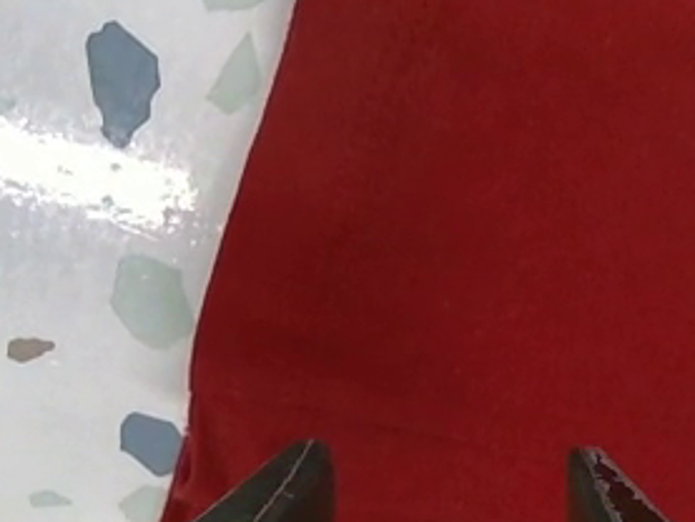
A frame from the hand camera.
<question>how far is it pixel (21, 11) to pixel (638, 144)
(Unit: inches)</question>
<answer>Somewhere around 4.5 inches.</answer>
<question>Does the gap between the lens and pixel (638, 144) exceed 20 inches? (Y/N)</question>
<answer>N</answer>
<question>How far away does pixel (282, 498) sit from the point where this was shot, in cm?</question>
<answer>11.8 centimetres from the camera.</answer>
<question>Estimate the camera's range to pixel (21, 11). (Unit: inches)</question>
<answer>I'd say 7.1 inches.</answer>
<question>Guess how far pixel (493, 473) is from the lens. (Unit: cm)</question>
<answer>20.5 centimetres, roughly.</answer>
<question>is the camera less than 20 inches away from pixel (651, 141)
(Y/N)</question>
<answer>Y</answer>
